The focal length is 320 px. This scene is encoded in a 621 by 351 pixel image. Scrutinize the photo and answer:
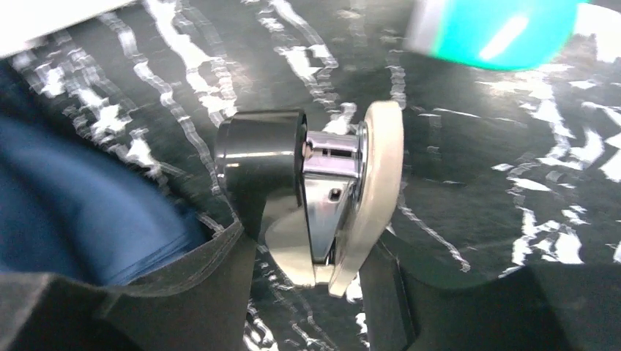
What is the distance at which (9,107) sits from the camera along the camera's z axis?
250 mm

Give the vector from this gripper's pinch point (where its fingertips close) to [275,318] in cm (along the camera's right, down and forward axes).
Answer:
(-2.5, 11.1, 14.1)

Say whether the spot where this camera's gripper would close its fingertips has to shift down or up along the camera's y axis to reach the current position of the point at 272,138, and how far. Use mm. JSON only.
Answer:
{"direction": "up", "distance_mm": 28}

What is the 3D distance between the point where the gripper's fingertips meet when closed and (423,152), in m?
0.08

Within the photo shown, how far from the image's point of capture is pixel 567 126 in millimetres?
140

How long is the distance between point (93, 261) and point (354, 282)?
184 millimetres

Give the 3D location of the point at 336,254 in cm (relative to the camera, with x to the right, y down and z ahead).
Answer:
(1.0, 3.0, 12.7)

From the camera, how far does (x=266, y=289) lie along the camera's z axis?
27.4cm

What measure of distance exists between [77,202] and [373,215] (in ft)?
0.73

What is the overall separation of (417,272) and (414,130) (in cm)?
10.4

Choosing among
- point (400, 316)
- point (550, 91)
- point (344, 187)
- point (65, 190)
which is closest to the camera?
point (400, 316)

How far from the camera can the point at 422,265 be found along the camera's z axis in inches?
3.27

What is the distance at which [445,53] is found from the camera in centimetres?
12.4

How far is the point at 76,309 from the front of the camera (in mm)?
36

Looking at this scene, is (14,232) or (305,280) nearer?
(305,280)

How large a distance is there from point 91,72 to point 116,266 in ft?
0.45

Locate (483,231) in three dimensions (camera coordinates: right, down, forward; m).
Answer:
(0.097, 0.030, 0.178)

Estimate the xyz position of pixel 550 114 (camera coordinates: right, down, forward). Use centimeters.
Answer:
(10.7, -2.9, 14.0)

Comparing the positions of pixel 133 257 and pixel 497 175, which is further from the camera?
pixel 133 257

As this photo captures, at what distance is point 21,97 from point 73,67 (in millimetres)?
70

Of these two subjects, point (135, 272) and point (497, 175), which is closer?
point (497, 175)

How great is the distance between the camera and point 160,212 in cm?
24.1

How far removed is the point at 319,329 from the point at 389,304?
220mm

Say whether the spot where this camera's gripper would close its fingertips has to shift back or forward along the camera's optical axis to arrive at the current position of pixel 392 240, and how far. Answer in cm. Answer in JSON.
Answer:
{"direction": "back", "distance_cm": 4.5}

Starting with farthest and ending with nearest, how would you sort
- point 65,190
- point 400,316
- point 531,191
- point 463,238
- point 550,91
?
point 65,190, point 463,238, point 531,191, point 550,91, point 400,316

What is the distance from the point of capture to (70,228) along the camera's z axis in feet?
0.71

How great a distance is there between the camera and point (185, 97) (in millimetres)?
205
